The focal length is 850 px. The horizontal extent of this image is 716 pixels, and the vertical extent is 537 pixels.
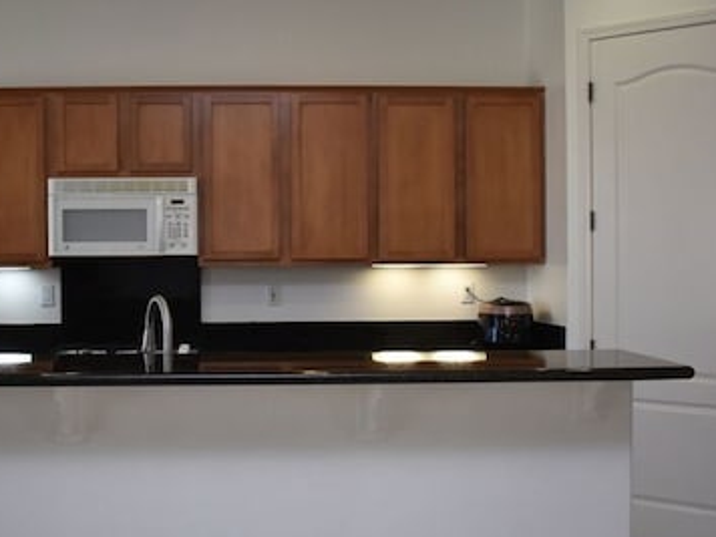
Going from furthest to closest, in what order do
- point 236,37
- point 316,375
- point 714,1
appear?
point 236,37 → point 714,1 → point 316,375

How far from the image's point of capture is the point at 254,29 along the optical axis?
4648 millimetres

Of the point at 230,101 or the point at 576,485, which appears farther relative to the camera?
the point at 230,101

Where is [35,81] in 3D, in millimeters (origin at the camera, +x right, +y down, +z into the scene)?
(-1751, -1018, 4470)

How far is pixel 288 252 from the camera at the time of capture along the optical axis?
4.32 meters

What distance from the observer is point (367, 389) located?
2387mm

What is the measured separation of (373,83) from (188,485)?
2.93 m

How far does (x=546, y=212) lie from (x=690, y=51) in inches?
39.0

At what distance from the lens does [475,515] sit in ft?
8.09

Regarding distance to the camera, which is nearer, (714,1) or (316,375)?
(316,375)

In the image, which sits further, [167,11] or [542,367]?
[167,11]

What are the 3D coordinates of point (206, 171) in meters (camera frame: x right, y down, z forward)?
(-0.77, -0.49, 4.24)

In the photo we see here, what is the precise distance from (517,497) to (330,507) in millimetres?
534

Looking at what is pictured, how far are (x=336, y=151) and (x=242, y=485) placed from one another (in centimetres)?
231

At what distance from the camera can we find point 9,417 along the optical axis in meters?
2.31

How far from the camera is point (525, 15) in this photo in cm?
485

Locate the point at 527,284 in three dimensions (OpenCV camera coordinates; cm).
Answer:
(92, 9, 483)

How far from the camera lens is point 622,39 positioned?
4105 mm

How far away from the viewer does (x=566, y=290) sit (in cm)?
422

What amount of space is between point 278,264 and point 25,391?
2.14m

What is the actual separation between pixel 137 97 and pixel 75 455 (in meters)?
2.34

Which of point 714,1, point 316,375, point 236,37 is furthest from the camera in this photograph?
point 236,37

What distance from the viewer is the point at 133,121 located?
13.7 feet
